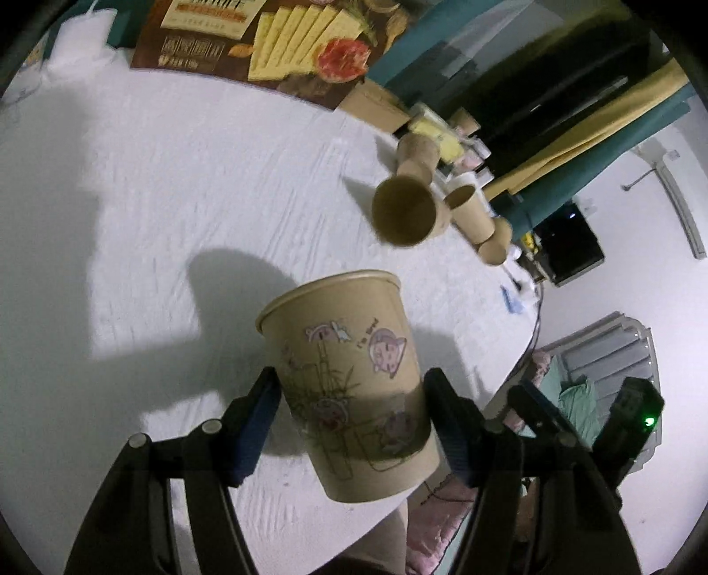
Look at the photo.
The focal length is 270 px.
Query: What's the camera depth reading for pixel x=429, y=245?
Result: 13.2 inches
Query: Distance from pixel x=240, y=170 to pixel x=577, y=333?
Result: 91.7 inches
Query: Which is farther out, pixel x=240, y=170 or pixel x=570, y=309?
Result: pixel x=570, y=309
Query: In this picture, how far from the camera is pixel x=282, y=79?
Result: 10.9 inches
Query: Camera distance of pixel x=577, y=333?
Result: 61.4 inches
Query: What distance separates pixel x=280, y=318 from the camera?
Result: 3.9 inches
Query: Give the depth of pixel x=164, y=198 relative to the camera.
Result: 5.6 inches
